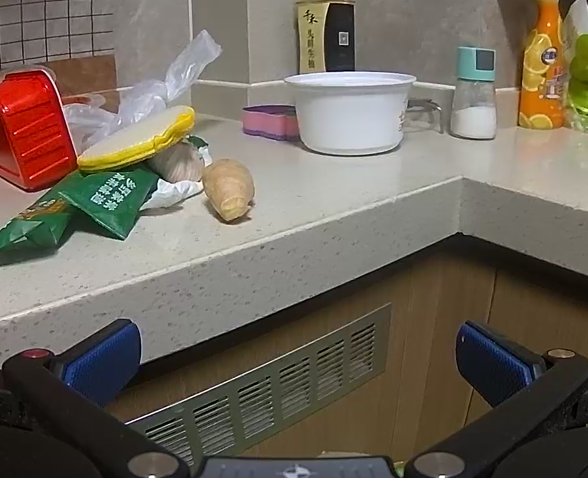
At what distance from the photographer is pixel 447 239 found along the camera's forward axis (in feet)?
1.460

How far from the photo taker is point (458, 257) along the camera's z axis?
0.450m

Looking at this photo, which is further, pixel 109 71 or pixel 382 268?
pixel 109 71

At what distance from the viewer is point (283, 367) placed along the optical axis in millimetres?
373

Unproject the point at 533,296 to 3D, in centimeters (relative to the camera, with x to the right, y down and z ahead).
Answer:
(21.4, 5.5, 39.9)

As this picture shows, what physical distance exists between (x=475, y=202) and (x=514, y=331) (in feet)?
0.428

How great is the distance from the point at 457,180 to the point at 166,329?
0.275 meters

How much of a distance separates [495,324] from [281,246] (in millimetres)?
254

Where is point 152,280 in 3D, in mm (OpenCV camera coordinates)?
(-77, 23, 257)

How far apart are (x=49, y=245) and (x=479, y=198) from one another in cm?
34.5

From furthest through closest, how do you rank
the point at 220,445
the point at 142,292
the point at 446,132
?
the point at 446,132 > the point at 220,445 > the point at 142,292

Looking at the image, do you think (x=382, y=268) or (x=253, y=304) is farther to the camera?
(x=382, y=268)

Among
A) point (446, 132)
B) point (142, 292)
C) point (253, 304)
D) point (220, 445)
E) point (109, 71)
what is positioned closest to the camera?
point (142, 292)

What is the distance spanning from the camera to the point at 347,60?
684 mm

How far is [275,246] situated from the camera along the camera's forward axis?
304 mm

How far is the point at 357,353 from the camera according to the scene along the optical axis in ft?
1.400

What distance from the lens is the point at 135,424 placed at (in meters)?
0.302

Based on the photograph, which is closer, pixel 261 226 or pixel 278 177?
pixel 261 226

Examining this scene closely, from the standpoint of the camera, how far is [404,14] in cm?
68.0

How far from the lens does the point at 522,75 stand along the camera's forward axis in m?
0.644

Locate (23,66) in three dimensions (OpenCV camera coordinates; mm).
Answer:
(-435, -270, 657)

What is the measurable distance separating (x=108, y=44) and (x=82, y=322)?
650 millimetres

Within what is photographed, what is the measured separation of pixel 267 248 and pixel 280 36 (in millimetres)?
522
